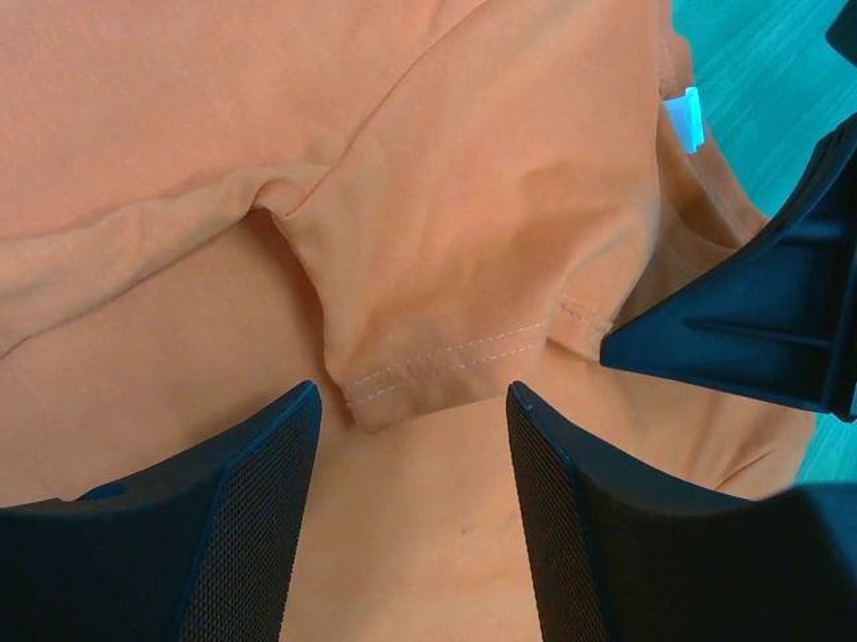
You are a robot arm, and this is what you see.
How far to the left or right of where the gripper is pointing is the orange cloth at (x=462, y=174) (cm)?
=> right by 1.7 cm
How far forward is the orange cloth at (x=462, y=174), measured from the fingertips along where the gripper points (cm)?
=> about 8.7 cm
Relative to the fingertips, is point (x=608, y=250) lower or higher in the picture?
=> higher
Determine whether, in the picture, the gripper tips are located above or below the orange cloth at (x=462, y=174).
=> below
